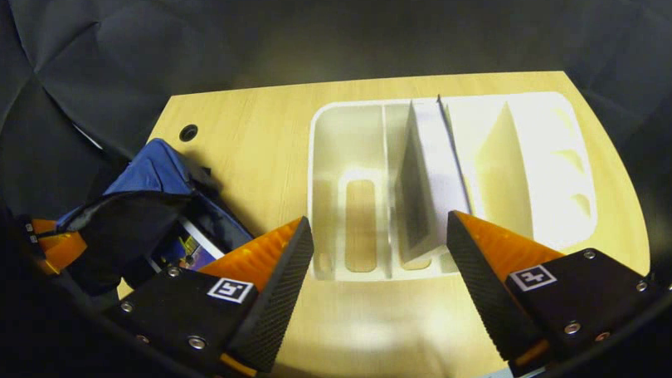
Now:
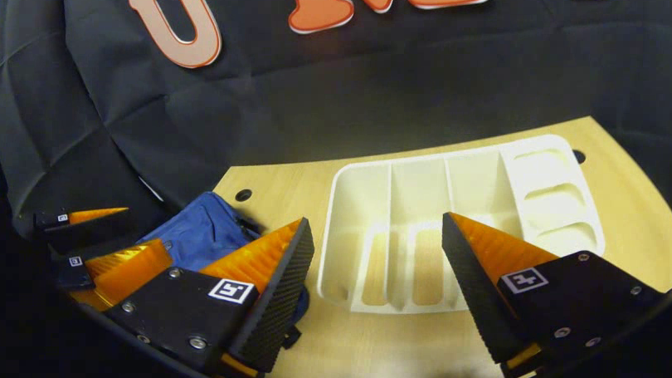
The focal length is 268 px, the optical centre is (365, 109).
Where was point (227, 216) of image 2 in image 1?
[177, 173]
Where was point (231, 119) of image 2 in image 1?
[172, 43]
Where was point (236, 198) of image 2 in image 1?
[181, 138]
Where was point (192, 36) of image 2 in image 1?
out of view
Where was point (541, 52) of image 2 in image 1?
[543, 3]
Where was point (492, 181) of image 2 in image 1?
[487, 131]
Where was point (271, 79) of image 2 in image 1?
out of view
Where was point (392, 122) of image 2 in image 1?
[366, 48]
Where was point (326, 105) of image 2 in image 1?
[290, 25]
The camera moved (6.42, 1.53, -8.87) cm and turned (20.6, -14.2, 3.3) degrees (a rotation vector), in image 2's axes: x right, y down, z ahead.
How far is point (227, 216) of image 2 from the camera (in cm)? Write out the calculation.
Match in image 1: (177, 173)
Lens distortion: too large to triangulate
Estimated depth ≈ 42.2 cm
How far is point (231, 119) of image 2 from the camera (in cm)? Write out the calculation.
Match in image 1: (172, 43)
Lens distortion: too large to triangulate
Estimated depth ≈ 62.0 cm
